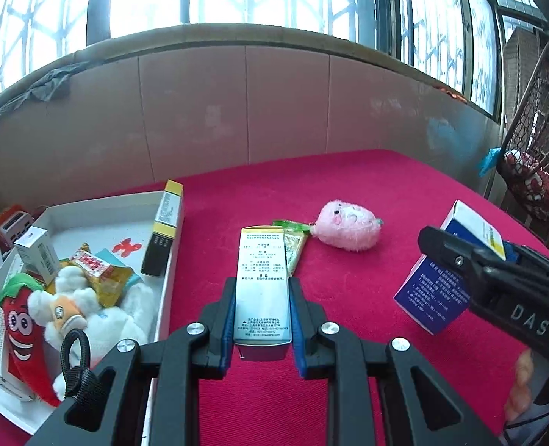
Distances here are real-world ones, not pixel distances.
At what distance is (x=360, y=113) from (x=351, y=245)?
17.24 inches

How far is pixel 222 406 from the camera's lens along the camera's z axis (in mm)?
118

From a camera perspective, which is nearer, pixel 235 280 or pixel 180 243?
pixel 235 280

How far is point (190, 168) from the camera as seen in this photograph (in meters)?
0.420

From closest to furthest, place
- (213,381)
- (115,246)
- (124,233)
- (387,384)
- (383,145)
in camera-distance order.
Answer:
(387,384), (213,381), (115,246), (124,233), (383,145)

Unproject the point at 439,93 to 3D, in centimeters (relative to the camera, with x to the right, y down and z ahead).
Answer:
(63.5, -48.6, 61.7)

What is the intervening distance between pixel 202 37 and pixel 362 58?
42.1 centimetres

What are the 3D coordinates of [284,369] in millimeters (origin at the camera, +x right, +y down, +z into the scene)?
(9, 106, 145)

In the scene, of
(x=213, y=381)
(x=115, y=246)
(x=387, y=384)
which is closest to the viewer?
(x=387, y=384)

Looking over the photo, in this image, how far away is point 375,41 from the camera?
1.927ft

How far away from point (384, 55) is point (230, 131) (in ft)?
1.747

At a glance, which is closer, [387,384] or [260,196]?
[387,384]

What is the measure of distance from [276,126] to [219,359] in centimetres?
45.8

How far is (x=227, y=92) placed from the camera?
0.375 meters

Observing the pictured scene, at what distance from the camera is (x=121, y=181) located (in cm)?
36.8

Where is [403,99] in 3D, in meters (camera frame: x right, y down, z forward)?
(0.399, -0.374, 0.558)

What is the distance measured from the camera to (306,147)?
20.07 inches

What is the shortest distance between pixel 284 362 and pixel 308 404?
3.8 centimetres

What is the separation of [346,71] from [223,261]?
19.72 inches

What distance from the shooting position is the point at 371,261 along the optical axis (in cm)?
24.0

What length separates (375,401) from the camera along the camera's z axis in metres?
0.118

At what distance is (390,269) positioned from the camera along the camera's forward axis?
0.750 ft
